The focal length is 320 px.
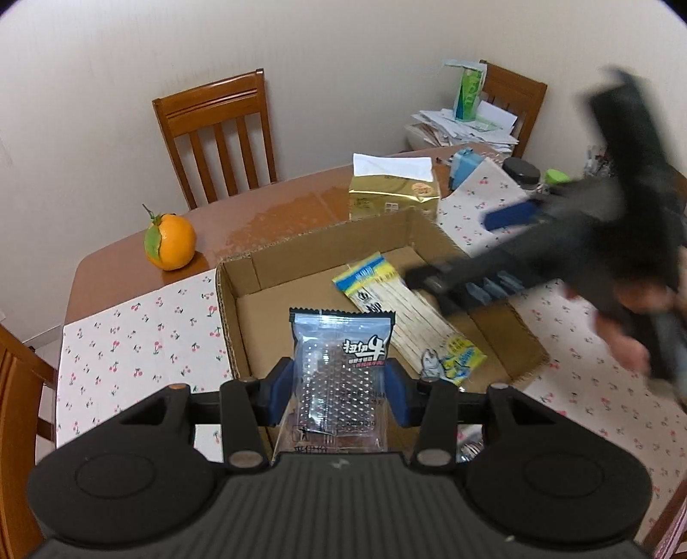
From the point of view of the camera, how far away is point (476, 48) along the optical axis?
3.527 ft

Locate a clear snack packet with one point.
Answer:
[341, 366]

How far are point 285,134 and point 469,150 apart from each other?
838 millimetres

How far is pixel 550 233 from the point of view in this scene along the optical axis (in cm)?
11.7

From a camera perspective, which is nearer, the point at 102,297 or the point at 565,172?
the point at 102,297

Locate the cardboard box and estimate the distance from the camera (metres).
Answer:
(241, 297), 0.367 metres

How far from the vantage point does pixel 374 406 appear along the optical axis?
0.133 m

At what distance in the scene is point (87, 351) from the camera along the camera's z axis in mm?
332

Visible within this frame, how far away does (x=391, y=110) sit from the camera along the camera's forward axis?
1203 millimetres

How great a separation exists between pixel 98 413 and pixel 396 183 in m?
0.500

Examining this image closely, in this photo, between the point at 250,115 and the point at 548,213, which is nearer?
the point at 548,213

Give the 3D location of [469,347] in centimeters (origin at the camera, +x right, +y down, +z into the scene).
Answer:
(12.4, 5.6, 28.5)

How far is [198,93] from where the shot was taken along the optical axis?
0.820 metres

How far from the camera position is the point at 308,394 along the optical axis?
0.136 meters

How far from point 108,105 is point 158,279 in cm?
84.5

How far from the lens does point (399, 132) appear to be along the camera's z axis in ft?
4.255

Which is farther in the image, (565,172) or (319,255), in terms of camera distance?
(565,172)

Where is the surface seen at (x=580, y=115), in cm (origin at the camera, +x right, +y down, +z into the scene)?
(90.0, -65.0, 80.8)

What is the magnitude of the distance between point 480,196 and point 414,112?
99.3cm
